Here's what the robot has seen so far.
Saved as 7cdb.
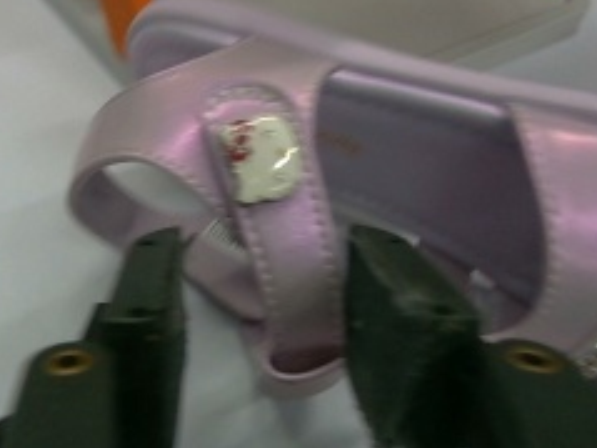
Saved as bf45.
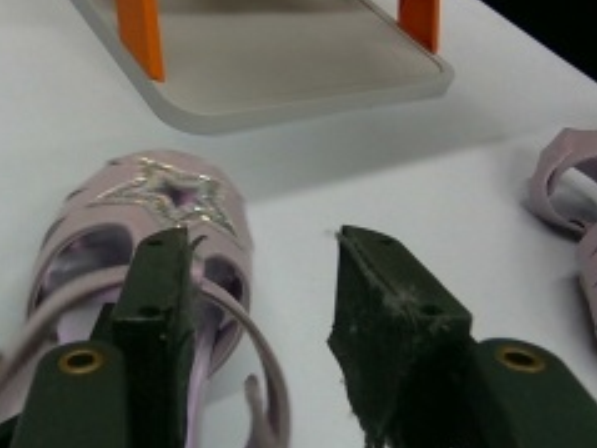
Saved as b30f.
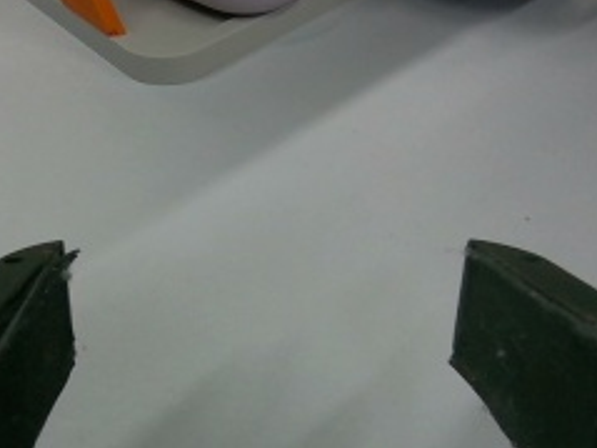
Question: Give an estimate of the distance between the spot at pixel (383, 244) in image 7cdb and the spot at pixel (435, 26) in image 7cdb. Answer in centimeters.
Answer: Around 20 cm.

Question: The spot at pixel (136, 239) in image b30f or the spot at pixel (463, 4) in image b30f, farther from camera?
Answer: The spot at pixel (463, 4) in image b30f.

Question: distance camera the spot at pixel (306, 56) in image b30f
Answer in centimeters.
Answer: Around 22 cm.

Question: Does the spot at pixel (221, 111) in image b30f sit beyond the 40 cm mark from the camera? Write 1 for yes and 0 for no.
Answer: 0

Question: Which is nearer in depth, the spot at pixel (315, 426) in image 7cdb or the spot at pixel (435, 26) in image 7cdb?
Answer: The spot at pixel (315, 426) in image 7cdb.

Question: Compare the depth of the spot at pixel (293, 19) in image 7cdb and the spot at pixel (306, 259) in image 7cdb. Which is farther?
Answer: The spot at pixel (293, 19) in image 7cdb.

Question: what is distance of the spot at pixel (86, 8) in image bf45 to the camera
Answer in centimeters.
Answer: Around 30 cm.

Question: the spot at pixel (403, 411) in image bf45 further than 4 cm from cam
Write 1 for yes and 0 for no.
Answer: 1

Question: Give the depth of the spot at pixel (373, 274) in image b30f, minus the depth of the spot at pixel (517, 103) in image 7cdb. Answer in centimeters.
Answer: 5 cm.

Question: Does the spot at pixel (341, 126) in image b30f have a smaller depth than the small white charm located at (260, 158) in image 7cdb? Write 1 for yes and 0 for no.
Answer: 0

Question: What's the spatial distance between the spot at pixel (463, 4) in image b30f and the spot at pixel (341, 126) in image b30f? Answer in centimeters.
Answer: Around 11 cm.

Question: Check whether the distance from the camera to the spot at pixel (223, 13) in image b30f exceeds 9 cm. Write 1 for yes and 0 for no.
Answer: 1

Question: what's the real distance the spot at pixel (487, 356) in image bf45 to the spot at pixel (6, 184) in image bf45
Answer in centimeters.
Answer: Around 19 cm.

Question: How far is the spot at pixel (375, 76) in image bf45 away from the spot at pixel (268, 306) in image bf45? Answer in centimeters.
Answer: Around 21 cm.

